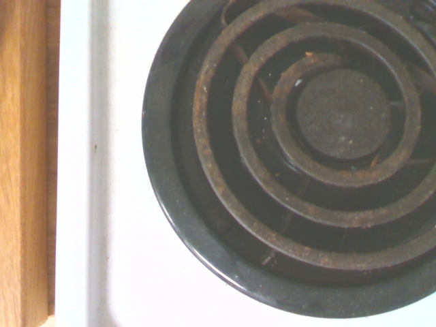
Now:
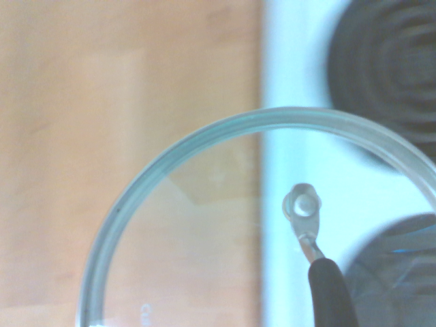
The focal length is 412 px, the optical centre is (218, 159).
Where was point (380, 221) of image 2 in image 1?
out of view
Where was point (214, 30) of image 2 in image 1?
out of view
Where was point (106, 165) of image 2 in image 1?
out of view
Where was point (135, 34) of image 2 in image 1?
out of view
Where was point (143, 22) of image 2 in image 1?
out of view
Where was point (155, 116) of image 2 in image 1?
out of view
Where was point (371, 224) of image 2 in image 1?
out of view
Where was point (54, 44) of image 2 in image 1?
out of view
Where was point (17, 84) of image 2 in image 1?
out of view
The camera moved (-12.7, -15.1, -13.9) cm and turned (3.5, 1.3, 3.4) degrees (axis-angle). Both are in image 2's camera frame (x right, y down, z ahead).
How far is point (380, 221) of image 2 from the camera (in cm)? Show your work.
In image 1: out of view, so can't triangulate
Depth ≈ 35.6 cm
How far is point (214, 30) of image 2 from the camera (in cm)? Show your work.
In image 1: out of view, so can't triangulate
Depth ≈ 37.0 cm
